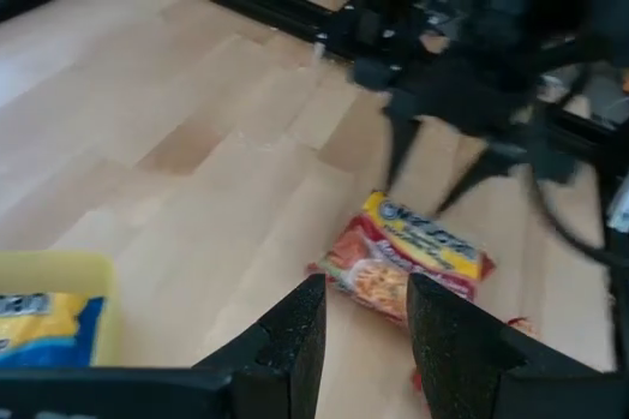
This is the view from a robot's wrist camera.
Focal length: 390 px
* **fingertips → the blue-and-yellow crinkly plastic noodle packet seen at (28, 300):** 9 inches
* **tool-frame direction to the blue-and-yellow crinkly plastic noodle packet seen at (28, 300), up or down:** down
